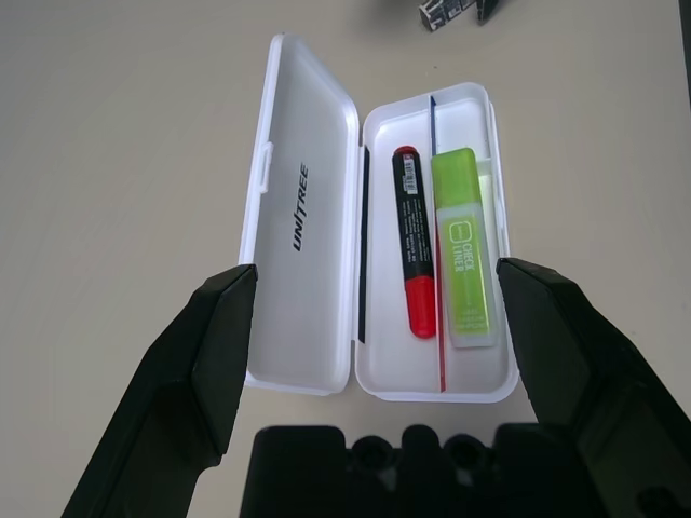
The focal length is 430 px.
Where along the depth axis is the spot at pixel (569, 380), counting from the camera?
Depth: 0.084m.
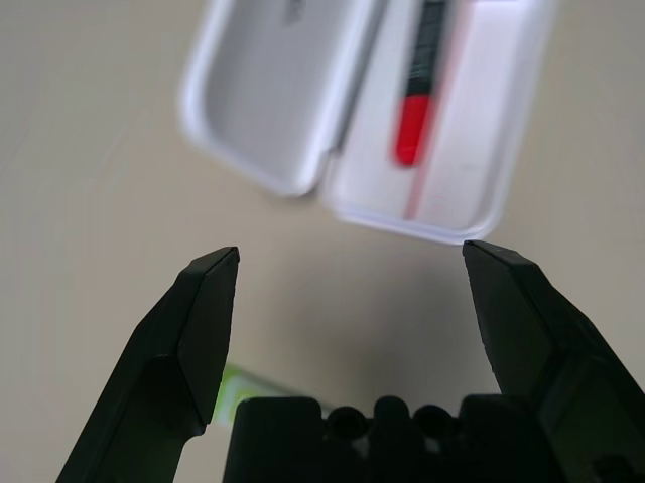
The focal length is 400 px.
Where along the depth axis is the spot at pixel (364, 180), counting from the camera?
Depth: 0.209m.
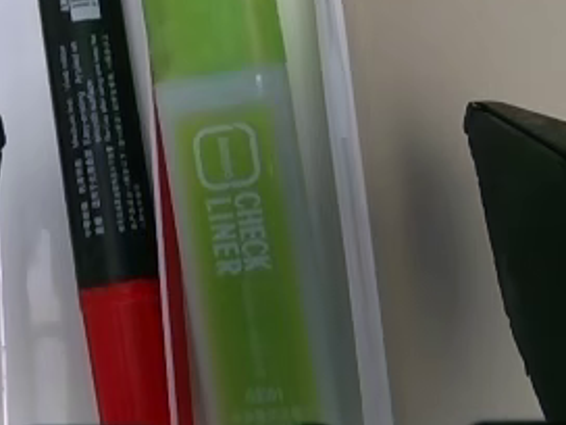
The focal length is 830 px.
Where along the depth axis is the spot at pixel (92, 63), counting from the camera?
Depth: 0.165m.
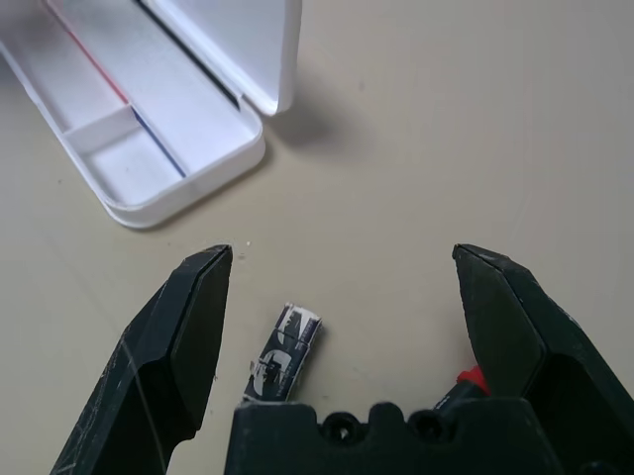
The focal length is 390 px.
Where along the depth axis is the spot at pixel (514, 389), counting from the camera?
Depth: 0.084m.
